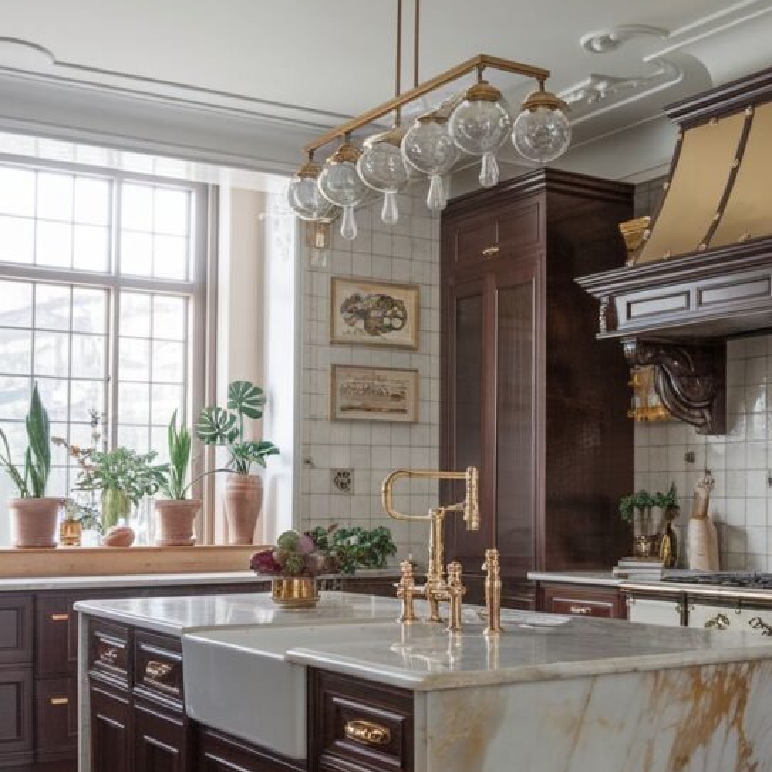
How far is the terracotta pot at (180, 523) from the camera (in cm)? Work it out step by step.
Edge pixels: (178, 499), (178, 547)
Physical span ≈ 24.9 cm
Apparent span = 547 - 499 = 48 px
Focal length ≈ 1230 px
Depth = focal length × physical span / apparent span = 1230 × 24.9 / 48 = 638.1 cm
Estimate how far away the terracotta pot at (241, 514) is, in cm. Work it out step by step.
Edge pixels: (244, 474), (241, 545)
Physical span ≈ 37.8 cm
Apparent span = √((244 - 241)² + (545 - 474)²) = 71 px
Depth = focal length × physical span / apparent span = 1230 × 37.8 / 71 = 654.8 cm
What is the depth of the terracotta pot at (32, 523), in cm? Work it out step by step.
Edge pixels: (35, 497), (35, 549)
Physical span ≈ 25.4 cm
Apparent span = 549 - 497 = 52 px
Depth = focal length × physical span / apparent span = 1230 × 25.4 / 52 = 600.8 cm
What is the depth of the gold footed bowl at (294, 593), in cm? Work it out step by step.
Edge pixels: (270, 593), (319, 593)
Physical span ≈ 13.7 cm
Apparent span = 319 - 270 = 49 px
Depth = focal length × physical span / apparent span = 1230 × 13.7 / 49 = 343.9 cm
